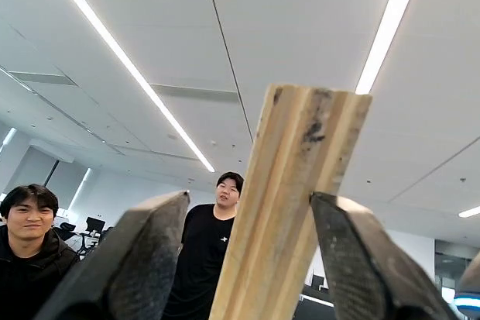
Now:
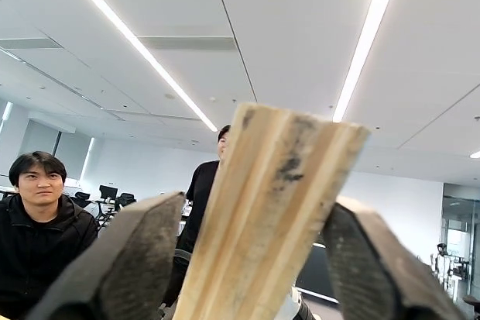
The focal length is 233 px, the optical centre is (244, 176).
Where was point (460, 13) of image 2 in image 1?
[442, 87]
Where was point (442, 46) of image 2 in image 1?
[426, 114]
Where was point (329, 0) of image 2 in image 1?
[324, 69]
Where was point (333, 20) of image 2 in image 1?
[327, 86]
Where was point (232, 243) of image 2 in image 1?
moved
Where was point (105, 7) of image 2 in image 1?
[123, 56]
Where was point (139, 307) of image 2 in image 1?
on the gripper
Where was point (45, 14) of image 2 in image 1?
[65, 55]
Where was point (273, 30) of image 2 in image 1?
hidden
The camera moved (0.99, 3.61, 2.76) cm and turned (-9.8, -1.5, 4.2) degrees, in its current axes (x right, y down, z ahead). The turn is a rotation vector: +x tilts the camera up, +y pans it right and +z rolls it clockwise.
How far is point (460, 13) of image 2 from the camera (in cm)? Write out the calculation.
Match in image 1: (442, 87)
Lens distortion: small
Corrected for the turn = (442, 87) rotated by (9.8, 1.5, -4.2) degrees = (463, 18)
Parallax in y = 18 - 13 = 5 px, too small to triangulate
Depth ~ 144.4 cm
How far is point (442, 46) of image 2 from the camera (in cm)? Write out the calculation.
Match in image 1: (426, 114)
Lens distortion: small
Corrected for the turn = (426, 114) rotated by (9.8, 1.5, -4.2) degrees = (442, 52)
Parallax in y = 52 - 46 = 6 px, too small to triangulate
Depth ~ 170.4 cm
